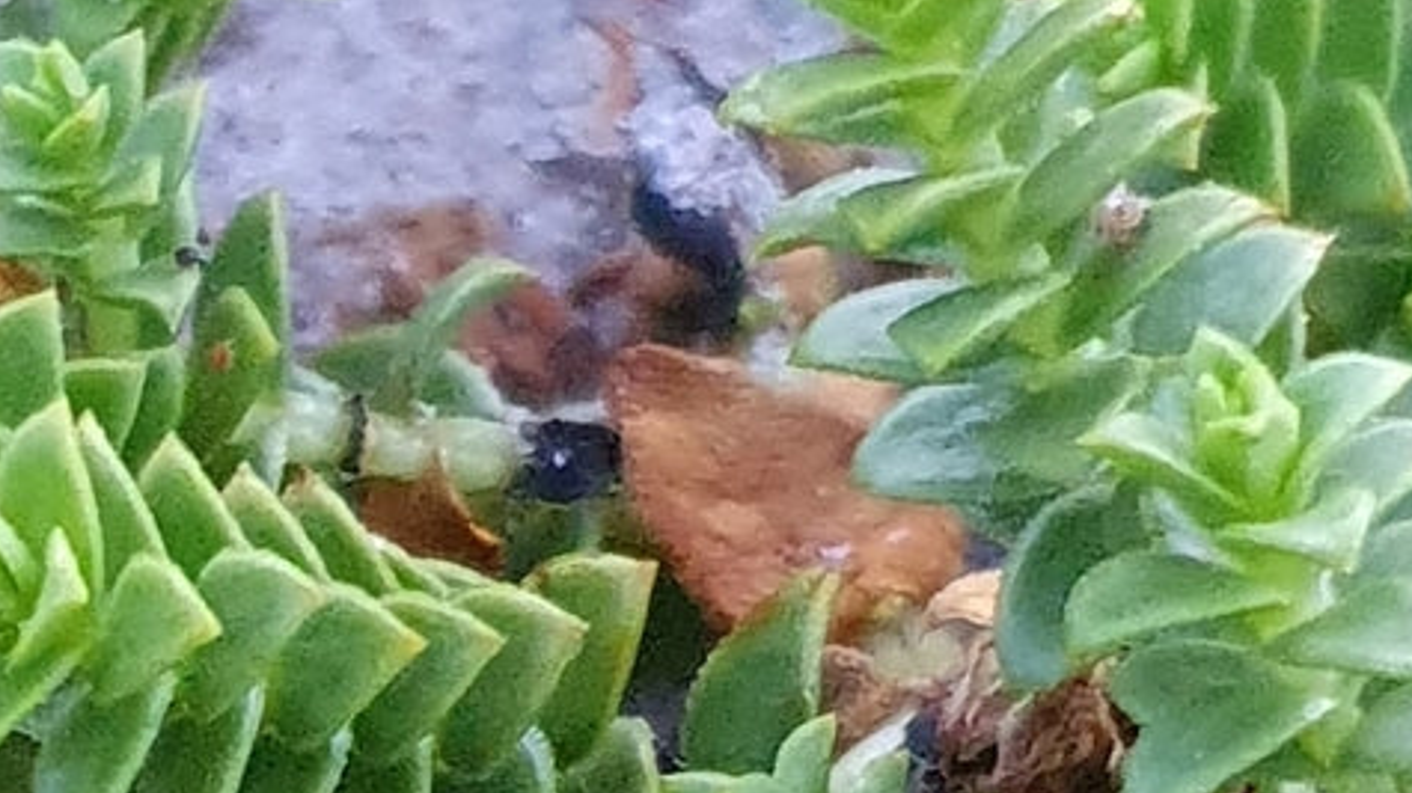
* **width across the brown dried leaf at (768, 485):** 0.5 inches
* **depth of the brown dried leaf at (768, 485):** 8.0 inches
